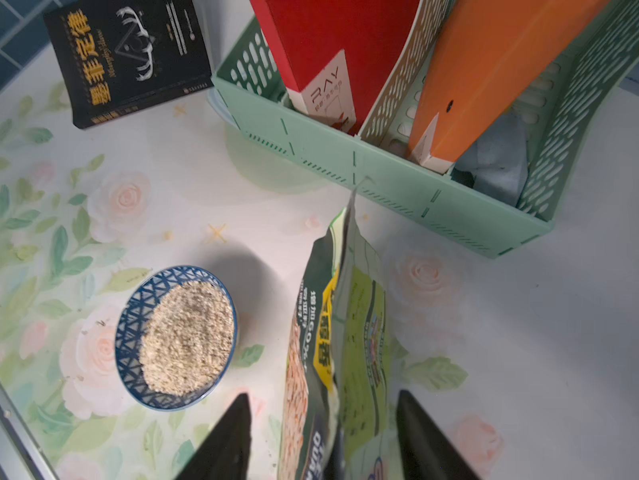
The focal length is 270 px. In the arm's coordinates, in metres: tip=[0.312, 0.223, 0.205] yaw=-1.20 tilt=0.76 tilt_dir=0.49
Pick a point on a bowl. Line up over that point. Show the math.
Bowl: pixel (146, 297)
Where the gripper would land: (340, 359)
Gap right in the picture ≈ -0.193 m
Gap up in the picture ≈ 0.056 m
Picture right, in the arm's axes = (cos(yaw), sin(yaw)) = (cos(-1.20), sin(-1.20)) = (0.362, -0.932)
Picture up, in the arm's axes = (-sin(yaw), cos(yaw)) = (0.932, 0.362)
Move = gap right × picture right + gap up × picture up = -0.193 × (0.362, -0.932) + 0.056 × (0.932, 0.362) = (-0.018, 0.200) m
Target = tip + move = (0.312, 0.223) + (-0.018, 0.200) = (0.294, 0.423) m
Distance to move = √((-0.018)² + 0.200²) = 0.201 m
Lined up to begin with (within 0.02 m)? 0.201 ≥ 0.02, so no
